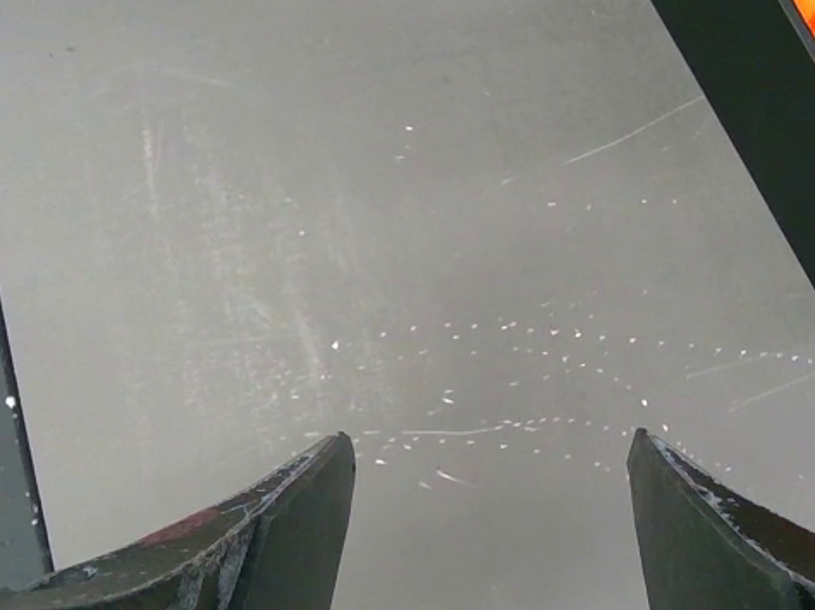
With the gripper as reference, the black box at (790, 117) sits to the right.
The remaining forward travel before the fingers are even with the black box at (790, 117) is 20.2 centimeters.
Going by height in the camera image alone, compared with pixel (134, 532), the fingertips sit higher.
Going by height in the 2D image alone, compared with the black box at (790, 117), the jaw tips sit lower.
